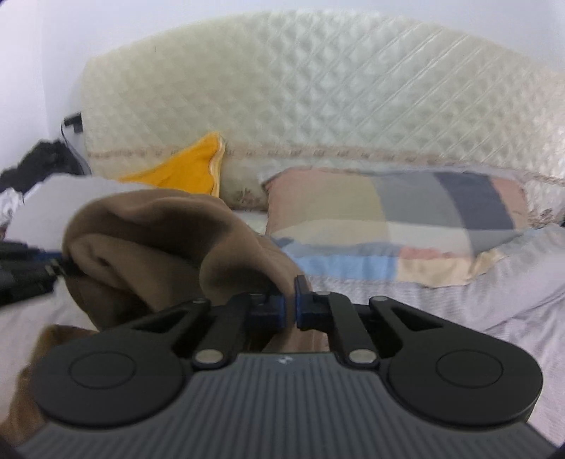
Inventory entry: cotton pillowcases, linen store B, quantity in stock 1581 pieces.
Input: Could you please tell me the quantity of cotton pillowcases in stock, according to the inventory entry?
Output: The inventory entry lists 1581 pieces in stock.
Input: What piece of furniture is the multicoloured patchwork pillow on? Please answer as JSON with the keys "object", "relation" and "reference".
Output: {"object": "patchwork pillow", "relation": "on", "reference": "bed"}
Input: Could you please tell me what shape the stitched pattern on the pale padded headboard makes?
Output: The stitching makes a pattern of diamonds.
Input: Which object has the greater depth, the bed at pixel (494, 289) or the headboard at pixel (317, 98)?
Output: headboard
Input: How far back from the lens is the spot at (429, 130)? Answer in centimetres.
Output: 55.6
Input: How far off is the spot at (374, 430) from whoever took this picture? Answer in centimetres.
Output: 3.5
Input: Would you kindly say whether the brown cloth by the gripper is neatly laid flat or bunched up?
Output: The brown cloth is bunched up.
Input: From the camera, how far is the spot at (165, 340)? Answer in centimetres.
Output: 6.2
